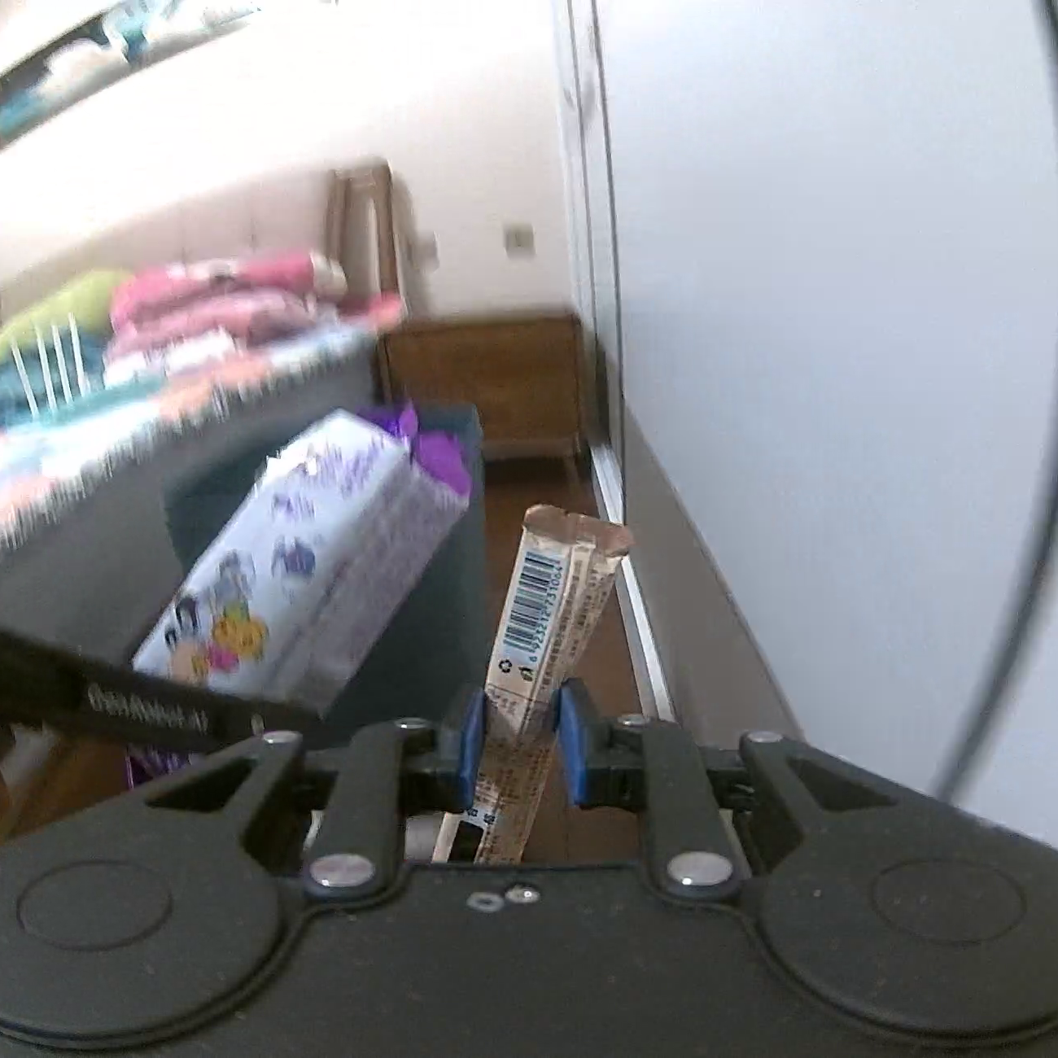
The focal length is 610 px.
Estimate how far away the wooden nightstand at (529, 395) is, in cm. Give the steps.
Real size ~ 42.0 cm
Edges: (412, 401), (594, 393)
Size in pixels = sqrt((594 - 412)**2 + (401 - 393)**2) = 182 px
Depth = focal length * real size / size in pixels = 610 * 42.0 / 182 = 140.8 cm
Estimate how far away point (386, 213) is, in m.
1.40
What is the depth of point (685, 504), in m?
0.52
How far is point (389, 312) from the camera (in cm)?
139.4
